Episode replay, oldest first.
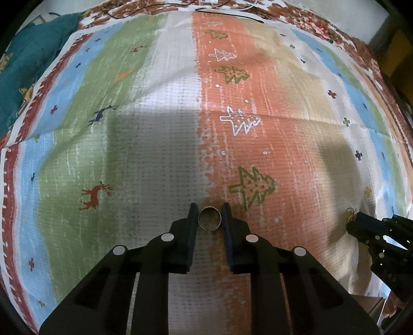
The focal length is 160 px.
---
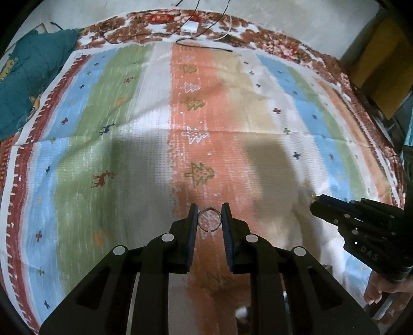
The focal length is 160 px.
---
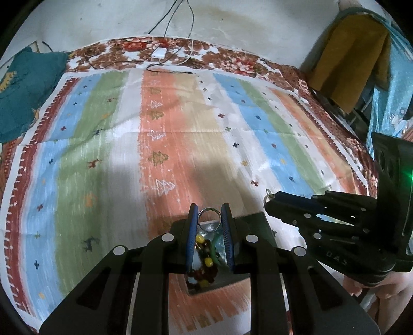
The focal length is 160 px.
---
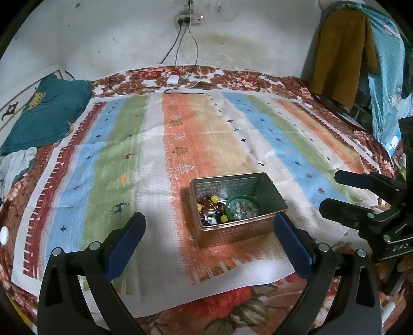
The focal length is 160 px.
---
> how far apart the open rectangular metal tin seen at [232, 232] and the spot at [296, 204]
Around 7.3 in.
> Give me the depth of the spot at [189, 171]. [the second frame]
Around 8.6 in.
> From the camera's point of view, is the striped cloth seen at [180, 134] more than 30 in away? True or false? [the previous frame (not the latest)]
False.
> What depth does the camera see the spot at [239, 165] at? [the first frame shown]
Around 5.4 in.
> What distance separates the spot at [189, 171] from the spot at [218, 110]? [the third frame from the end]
Around 5.4 in.
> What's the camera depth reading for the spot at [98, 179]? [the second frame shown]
Around 7.2 in.
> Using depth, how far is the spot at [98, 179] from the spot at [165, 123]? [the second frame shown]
Around 5.4 in.
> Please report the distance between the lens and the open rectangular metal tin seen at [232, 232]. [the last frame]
Around 8.5 in.
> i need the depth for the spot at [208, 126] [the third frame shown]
Around 16.2 in.
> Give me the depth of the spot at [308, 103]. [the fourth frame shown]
Around 37.7 in.
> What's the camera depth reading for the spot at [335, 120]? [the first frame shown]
Around 6.9 in.
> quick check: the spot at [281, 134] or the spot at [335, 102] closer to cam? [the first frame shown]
The spot at [281, 134].
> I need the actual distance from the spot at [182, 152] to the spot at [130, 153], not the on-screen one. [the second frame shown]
Around 3.1 in.
